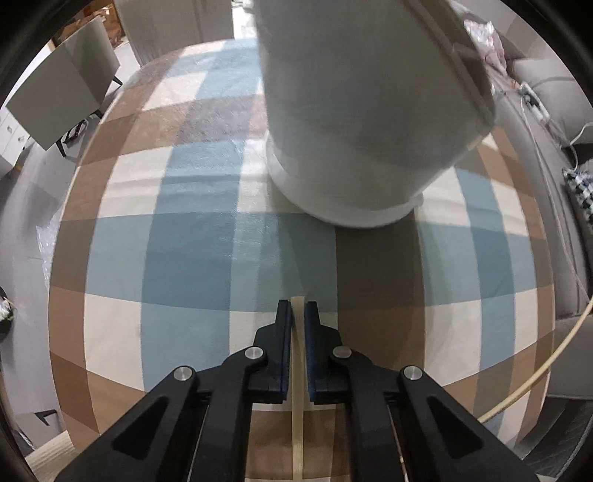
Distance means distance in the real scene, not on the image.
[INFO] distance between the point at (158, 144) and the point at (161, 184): 2 inches
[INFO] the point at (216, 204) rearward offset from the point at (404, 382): 3 inches
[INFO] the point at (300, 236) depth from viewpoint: 6 inches
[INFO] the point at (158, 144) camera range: 6 inches
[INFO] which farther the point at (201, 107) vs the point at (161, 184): The point at (201, 107)
